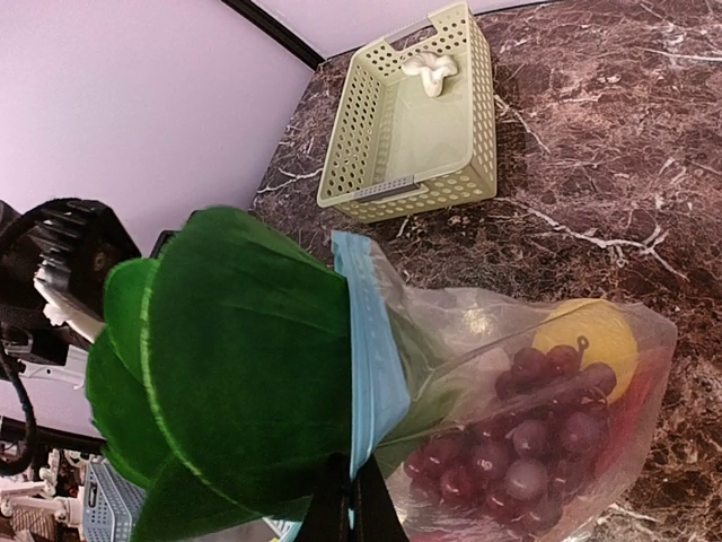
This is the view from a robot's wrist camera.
depth order the spot at pixel [633, 516] vs the spot at pixel [257, 75] - farther = the spot at pixel [257, 75]
closer: the spot at pixel [500, 22] or the spot at pixel [650, 50] = the spot at pixel [650, 50]
range the spot at pixel [257, 75] to the spot at pixel [69, 238] = 81 cm
measured depth of the spot at pixel [69, 238] = 11 cm
lens-to-spot at pixel [376, 113] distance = 56 cm
depth to the spot at pixel [540, 27] = 42 cm
